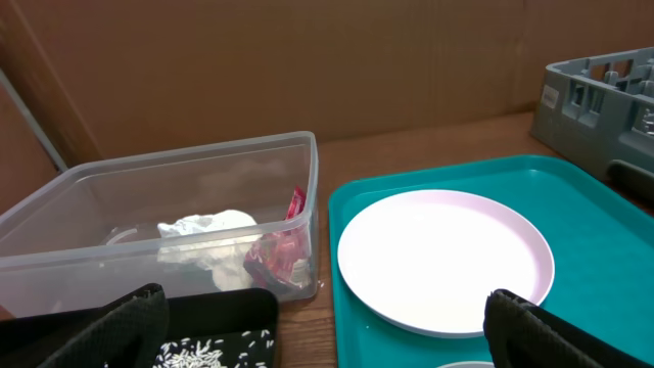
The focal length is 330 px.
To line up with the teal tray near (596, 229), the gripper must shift right.
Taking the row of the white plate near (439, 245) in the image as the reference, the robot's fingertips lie below it.
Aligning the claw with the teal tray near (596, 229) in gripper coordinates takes 265 mm right and 110 mm down.
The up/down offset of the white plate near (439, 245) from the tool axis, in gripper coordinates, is 128 mm down.
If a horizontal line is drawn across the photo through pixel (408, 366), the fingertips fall above it.
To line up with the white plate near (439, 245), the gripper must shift right.
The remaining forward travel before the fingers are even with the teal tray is 201 mm.
